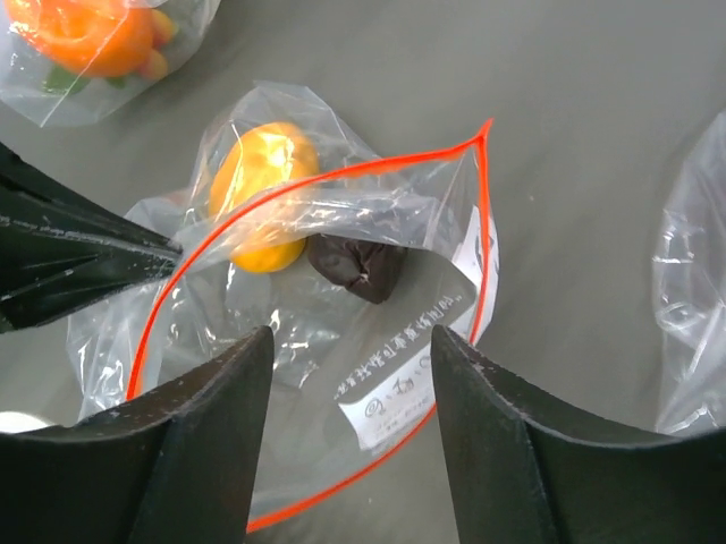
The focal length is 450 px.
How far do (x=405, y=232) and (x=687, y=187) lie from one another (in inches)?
5.68

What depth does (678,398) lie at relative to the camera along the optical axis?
0.198 m

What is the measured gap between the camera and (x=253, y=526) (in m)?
0.269

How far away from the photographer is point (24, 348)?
1.190 ft

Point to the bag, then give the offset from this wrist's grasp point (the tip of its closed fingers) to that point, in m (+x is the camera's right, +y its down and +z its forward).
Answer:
[397,329], offset (0.024, 0.012, 0.117)

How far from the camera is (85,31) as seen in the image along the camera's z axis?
0.279 meters

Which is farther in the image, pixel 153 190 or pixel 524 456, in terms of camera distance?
pixel 153 190

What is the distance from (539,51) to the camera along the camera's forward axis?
0.884ft

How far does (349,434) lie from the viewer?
0.263 meters

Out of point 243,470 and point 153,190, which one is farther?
point 153,190

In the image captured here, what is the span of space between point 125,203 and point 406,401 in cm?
27.3

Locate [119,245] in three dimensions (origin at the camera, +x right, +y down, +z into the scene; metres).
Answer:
(-0.112, -0.014, 0.203)

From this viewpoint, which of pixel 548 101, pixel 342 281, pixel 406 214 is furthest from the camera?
pixel 548 101

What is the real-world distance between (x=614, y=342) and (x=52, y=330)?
0.402 meters

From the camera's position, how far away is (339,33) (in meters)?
0.319

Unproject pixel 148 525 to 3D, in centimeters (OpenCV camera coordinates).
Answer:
(-3.0, 3.5, 6.2)

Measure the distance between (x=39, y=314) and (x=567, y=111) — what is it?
296mm

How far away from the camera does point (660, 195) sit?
23.4 cm
